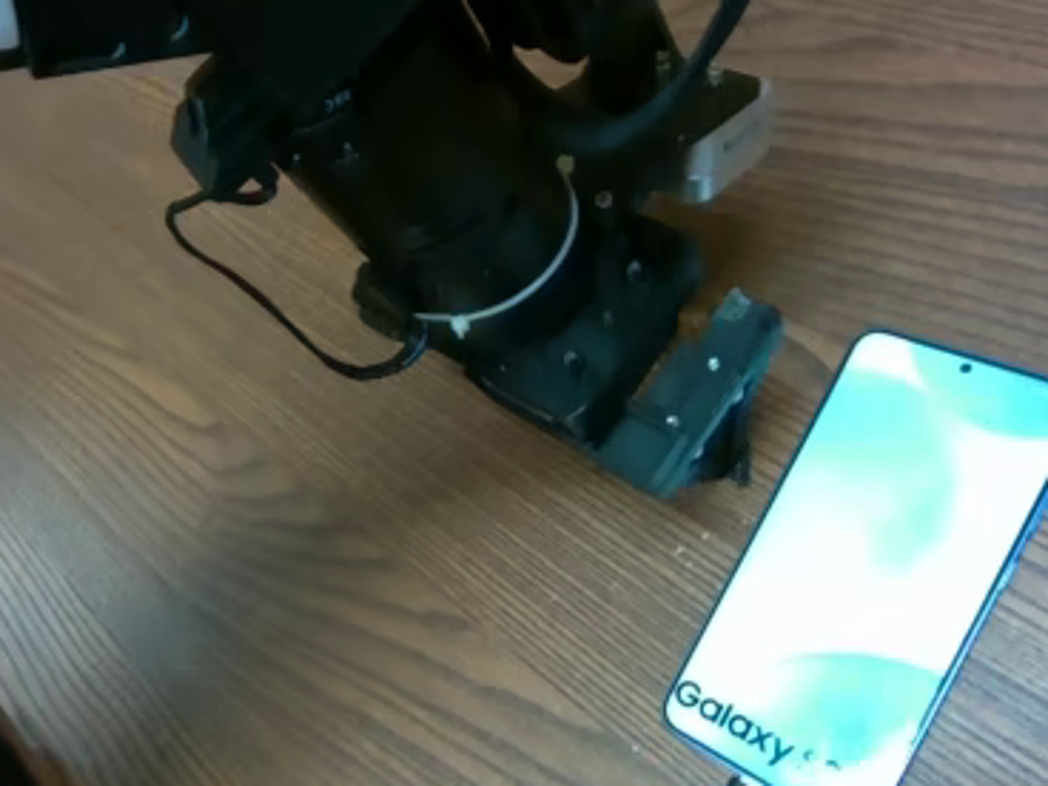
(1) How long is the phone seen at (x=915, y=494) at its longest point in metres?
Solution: 0.158 metres
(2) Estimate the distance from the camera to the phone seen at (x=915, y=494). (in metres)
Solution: 0.305 metres
